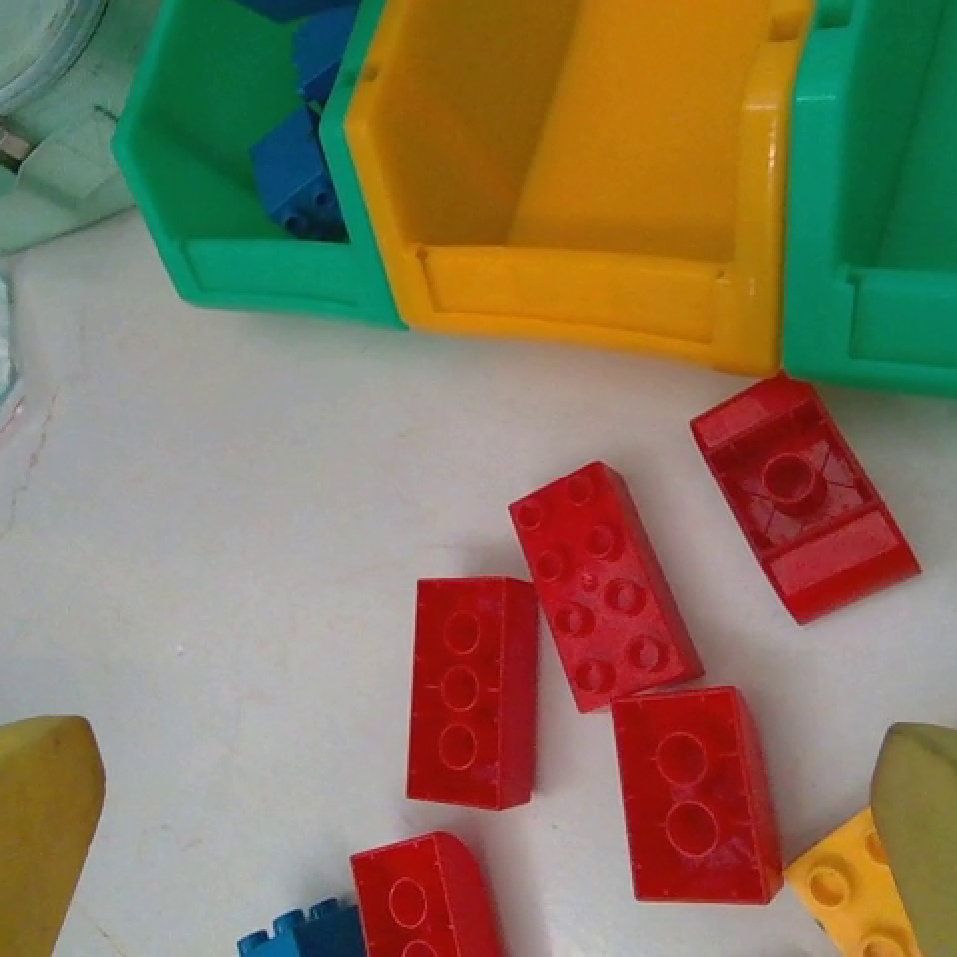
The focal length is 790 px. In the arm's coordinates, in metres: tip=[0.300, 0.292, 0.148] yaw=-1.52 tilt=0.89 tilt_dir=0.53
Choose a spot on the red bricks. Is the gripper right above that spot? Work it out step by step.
Red bricks: at (477, 688)
Spot straight below the gripper: (716, 736)
Offset right in the picture: about -0.068 m
Offset up in the picture: about 0.011 m
Picture right, in the arm's axes = (cos(yaw), sin(yaw)) = (cos(-1.52), sin(-1.52)) = (0.051, -0.999)
Picture up, in the arm's axes = (-sin(yaw), cos(yaw)) = (0.999, 0.051)
Move = offset right * picture right + offset up * picture up = -0.068 * (0.051, -0.999) + 0.011 * (0.999, 0.051) = (0.008, 0.068) m
Target = tip + move = (0.300, 0.292) + (0.008, 0.068) = (0.308, 0.360) m
Distance to move = sqrt(0.008^2 + 0.068^2) = 0.068 m
Lined up (within 0.02 m)? 0.068 >= 0.02, so no
